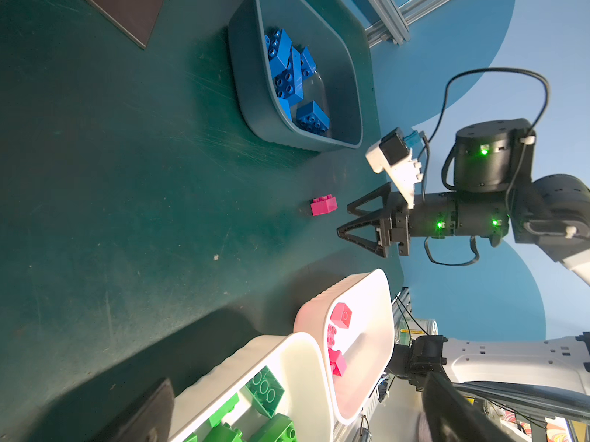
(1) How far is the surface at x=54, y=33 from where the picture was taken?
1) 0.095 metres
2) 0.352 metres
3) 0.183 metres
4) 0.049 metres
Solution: 3
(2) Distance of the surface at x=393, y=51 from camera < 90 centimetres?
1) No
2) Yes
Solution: 2
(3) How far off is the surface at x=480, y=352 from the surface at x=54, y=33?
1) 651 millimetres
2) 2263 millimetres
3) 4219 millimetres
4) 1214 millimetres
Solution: 1
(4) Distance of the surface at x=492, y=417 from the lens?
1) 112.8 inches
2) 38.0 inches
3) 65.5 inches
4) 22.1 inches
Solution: 2
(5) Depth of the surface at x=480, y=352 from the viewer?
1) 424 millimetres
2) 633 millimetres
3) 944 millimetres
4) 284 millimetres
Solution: 1
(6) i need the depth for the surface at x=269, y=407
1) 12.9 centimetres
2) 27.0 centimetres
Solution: 2
